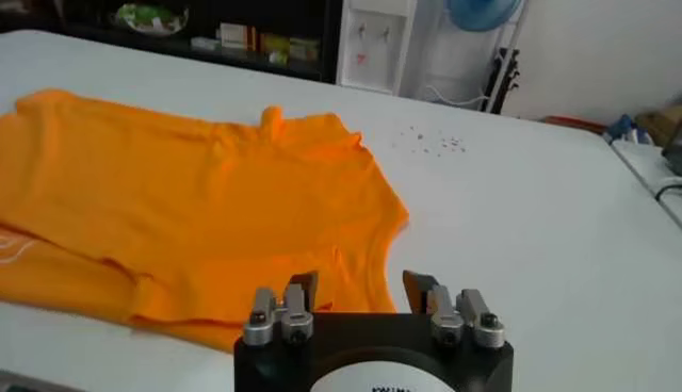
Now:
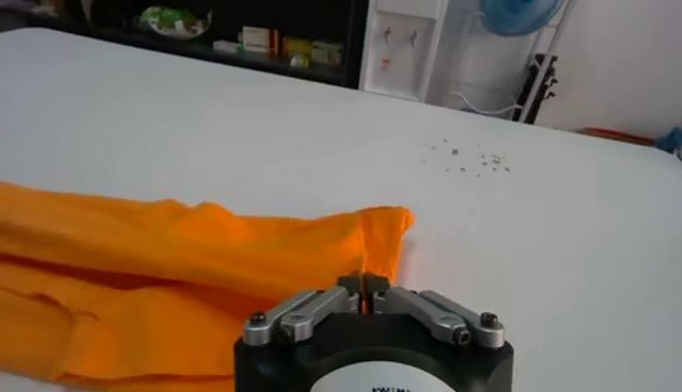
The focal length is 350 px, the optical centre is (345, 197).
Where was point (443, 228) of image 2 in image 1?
[408, 196]
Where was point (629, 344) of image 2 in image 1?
[542, 271]
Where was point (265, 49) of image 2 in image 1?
[243, 45]
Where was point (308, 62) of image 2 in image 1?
[286, 58]
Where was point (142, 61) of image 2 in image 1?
[137, 61]
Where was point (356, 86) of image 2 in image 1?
[333, 81]
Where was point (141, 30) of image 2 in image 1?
[117, 27]
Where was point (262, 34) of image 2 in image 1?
[240, 31]
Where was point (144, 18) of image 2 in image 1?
[120, 15]
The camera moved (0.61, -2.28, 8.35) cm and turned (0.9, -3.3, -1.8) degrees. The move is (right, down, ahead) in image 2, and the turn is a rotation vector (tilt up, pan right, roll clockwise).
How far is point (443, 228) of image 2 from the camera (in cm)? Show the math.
Match in image 1: (408, 196)
Lens distortion: small
Corrected for the turn = (408, 196) rotated by (-0.9, 3.3, 1.8) degrees = (429, 204)
Shift in y = 204 - 228 = -24 px
Pixels from centre = 204 - 197 = 7 px
Depth = (focal length * move down - pixels from centre * move ahead) / shift = (350 * (-2.28) - 7 * 8.35) / (-24) = (-798 - 58.45) / (-24) = -856.45 / (-24) = 35.7 cm
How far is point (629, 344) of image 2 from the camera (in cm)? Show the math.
Match in image 1: (542, 271)
Lens distortion: small
Corrected for the turn = (542, 271) rotated by (-0.9, 3.3, 1.8) degrees = (568, 286)
Shift in x = 568 - 629 = -61 px
Pixels from centre = 568 - 345 = 223 px
Depth = (focal length * move right - pixels from centre * move ahead) / shift = (350 * 0.61 - 223 * 8.35) / (-61) = (213.5 - 1862.05) / (-61) = -1648.55 / (-61) = 27.0 cm
